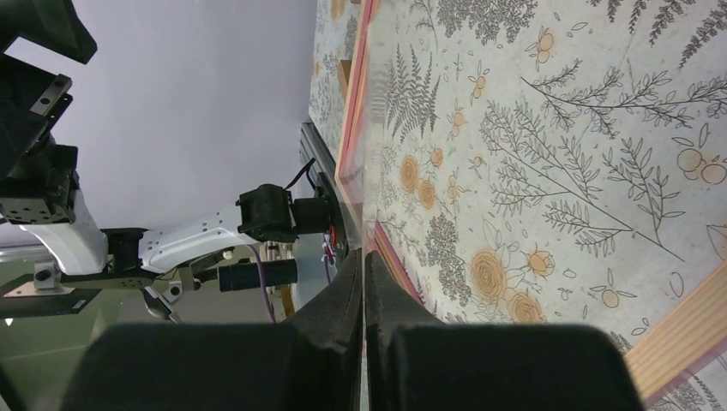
My fingers vs the fern-print cloth at column 546, row 119: how far apart, left to right?
=> Probably 11 centimeters to the right.
What is the depth gap between the gripper fingertips and the fern-print cloth at column 546, row 119, along the approach direction only?
=> The fern-print cloth at column 546, row 119: 10 centimeters.
